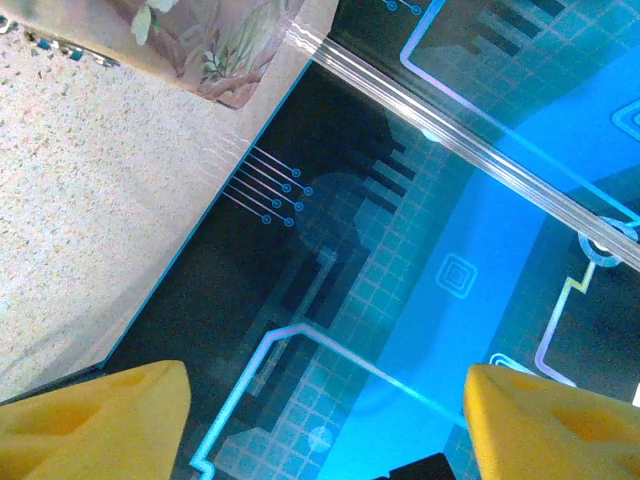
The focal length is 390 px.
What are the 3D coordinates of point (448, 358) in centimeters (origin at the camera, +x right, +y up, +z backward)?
(25.0, -23.1, -75.4)

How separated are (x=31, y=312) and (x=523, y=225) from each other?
0.858m

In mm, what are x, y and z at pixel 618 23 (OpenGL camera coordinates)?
(385, 278, -498)

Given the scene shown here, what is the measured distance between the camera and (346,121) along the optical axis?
80.7cm

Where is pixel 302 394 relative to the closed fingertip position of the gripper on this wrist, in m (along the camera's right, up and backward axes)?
(-0.032, -0.242, -0.600)

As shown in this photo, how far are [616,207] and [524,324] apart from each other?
306mm

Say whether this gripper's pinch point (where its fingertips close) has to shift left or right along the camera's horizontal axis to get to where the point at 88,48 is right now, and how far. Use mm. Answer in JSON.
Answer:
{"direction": "left", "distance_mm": 51}

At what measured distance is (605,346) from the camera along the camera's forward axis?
2.688 feet

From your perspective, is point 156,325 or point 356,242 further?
point 356,242

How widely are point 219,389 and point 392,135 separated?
59.8 centimetres

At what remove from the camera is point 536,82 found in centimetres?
63.3

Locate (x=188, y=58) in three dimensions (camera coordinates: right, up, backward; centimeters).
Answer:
(-4.1, 5.6, -11.9)

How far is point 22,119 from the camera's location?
18.7cm

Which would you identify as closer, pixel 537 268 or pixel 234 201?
pixel 234 201

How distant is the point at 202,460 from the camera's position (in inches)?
25.33

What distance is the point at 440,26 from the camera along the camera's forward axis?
0.635 meters

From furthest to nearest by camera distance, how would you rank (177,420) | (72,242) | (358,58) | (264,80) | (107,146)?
(358,58)
(264,80)
(72,242)
(107,146)
(177,420)

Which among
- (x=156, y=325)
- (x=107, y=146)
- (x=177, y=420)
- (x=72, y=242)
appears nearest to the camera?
(x=177, y=420)

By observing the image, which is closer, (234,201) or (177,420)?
(177,420)

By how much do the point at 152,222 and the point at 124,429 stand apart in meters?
0.413

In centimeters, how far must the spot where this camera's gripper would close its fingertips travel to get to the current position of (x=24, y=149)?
20.5

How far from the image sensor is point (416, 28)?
26.06 inches

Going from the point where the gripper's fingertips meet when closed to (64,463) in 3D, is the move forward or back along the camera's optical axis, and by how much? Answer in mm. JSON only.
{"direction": "back", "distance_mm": 40}

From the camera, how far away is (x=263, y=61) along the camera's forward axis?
18.9 centimetres

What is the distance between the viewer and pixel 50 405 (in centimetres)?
6.9

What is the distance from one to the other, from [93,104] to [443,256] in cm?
69.3

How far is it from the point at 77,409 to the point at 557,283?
3.075 feet
